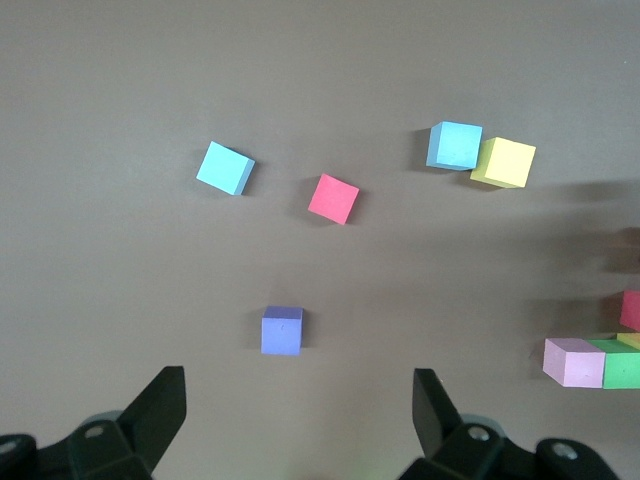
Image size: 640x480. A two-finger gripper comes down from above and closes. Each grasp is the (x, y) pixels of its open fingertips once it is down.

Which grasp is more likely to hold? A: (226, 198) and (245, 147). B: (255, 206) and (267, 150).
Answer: A

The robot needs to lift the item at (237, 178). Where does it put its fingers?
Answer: [[218, 196], [232, 140]]

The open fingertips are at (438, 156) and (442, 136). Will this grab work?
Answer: No

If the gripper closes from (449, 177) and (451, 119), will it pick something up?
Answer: Yes

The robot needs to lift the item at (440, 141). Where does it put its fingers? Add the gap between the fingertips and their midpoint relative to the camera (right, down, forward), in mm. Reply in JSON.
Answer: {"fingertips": [[450, 119], [451, 175]], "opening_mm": 85, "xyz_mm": [197, -149, 597]}

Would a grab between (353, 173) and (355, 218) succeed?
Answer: No

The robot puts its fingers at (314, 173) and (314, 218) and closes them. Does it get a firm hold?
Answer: Yes

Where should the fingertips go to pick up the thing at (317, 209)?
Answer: [[309, 189], [356, 209]]

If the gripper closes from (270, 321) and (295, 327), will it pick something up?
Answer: No

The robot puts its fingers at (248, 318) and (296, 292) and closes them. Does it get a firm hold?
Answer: No

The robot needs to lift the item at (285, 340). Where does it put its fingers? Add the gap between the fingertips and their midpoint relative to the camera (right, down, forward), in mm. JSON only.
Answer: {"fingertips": [[258, 328], [307, 330]], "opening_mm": 80, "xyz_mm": [-66, 139, 633]}

